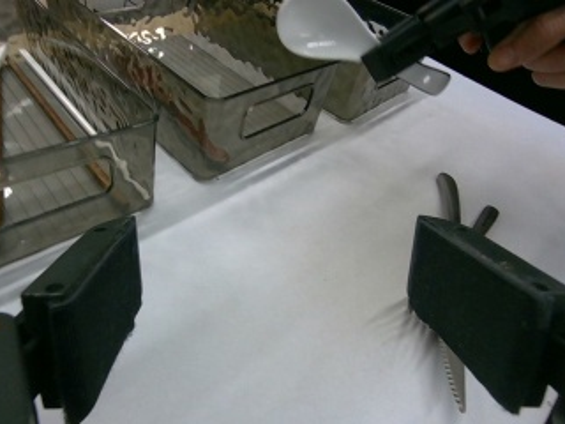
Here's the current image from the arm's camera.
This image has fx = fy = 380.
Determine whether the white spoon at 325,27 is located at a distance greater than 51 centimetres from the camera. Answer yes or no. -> No.
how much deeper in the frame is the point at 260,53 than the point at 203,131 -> ~13.3 centimetres.
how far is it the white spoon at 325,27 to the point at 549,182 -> ~32.0 centimetres.
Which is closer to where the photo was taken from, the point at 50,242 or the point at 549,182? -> The point at 50,242.
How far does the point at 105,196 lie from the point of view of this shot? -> ~23.3 centimetres.
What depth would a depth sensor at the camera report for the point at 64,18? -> ~34.0 centimetres.
